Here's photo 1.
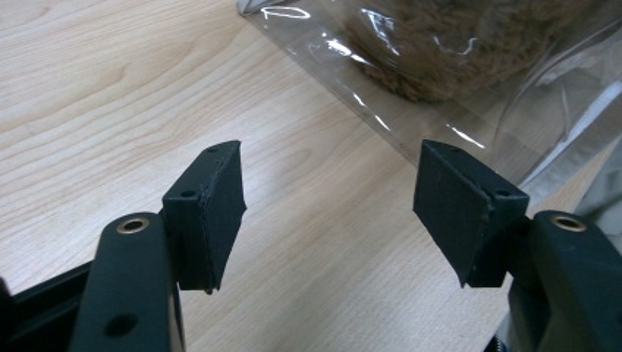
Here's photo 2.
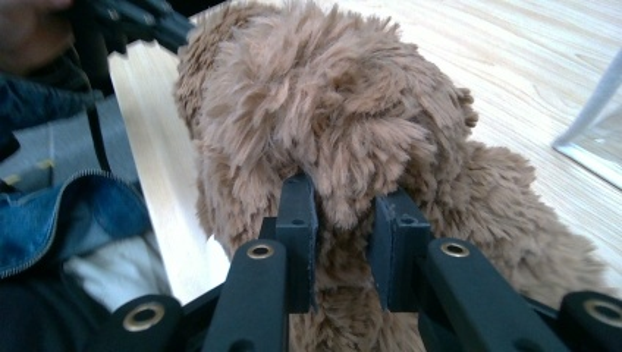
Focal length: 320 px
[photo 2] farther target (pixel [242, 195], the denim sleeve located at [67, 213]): denim sleeve located at [67, 213]
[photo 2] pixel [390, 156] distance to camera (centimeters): 8.9
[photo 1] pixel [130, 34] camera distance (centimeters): 23.3
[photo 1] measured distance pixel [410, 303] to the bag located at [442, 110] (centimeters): 13.4
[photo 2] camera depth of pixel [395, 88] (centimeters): 9.5
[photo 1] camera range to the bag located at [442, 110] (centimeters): 21.8
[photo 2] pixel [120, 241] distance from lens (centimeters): 34.3
